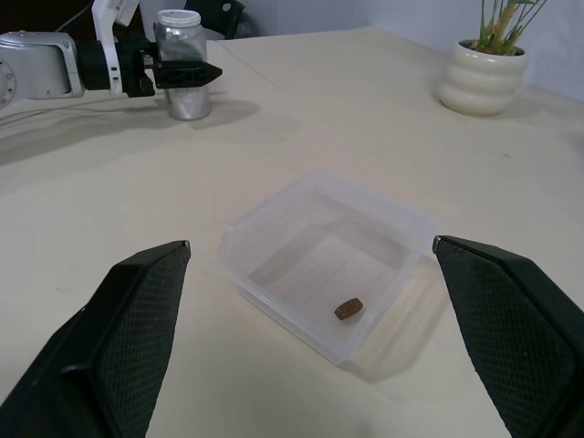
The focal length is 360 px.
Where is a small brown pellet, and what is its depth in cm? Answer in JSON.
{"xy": [348, 308], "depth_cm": 23.6}
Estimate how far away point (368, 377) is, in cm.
21.0
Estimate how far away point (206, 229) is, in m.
0.30
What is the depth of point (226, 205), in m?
0.32
